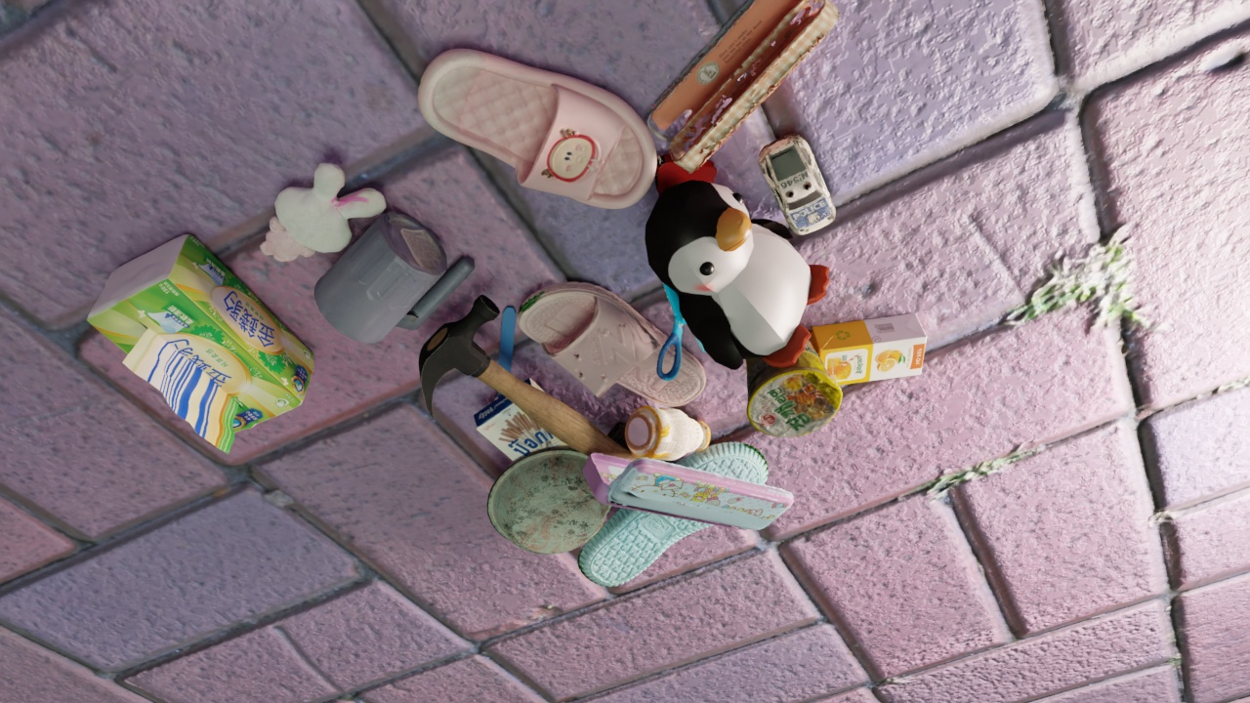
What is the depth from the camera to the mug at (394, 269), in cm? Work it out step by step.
Edge pixels: (434, 235), (339, 332)
Real size parallel to the image plane ≈ 13.3 cm
Apparent size = √((434 - 339)² + (332 - 235)²) = 136 px
Focal length ≈ 900 px
Depth = focal length × real size / apparent size = 900 × 13.3 / 136 = 88.0 cm
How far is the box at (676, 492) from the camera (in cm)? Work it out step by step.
Edge pixels: (583, 469), (790, 506)
Real size parallel to the image plane ≈ 23.5 cm
Apparent size = √((790 - 583)² + (506 - 469)²) = 210 px
Depth = focal length × real size / apparent size = 900 × 23.5 / 210 = 100.7 cm
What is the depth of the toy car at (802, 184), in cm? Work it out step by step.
Edge pixels: (777, 140), (815, 231)
Real size parallel to the image plane ≈ 9.4 cm
Apparent size = √((815 - 777)² + (231 - 140)²) = 99 px
Depth = focal length × real size / apparent size = 900 × 9.4 / 99 = 85.5 cm
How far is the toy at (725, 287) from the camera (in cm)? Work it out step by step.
Edge pixels: (655, 204), (804, 347)
Real size parallel to the image plane ≈ 19.5 cm
Apparent size = √((804 - 655)² + (347 - 204)²) = 207 px
Depth = focal length × real size / apparent size = 900 × 19.5 / 207 = 84.8 cm
